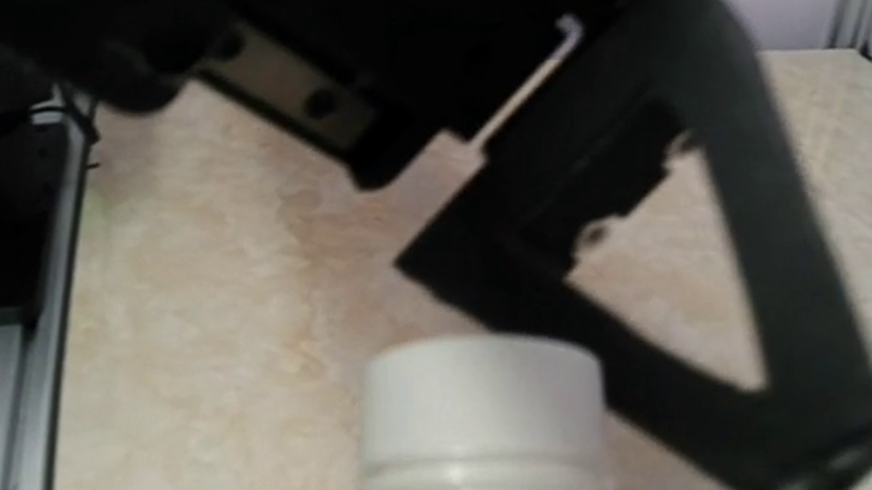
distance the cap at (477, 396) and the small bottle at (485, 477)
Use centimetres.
0.8 centimetres
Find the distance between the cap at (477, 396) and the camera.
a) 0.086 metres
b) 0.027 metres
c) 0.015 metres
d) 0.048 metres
a) 0.086 metres
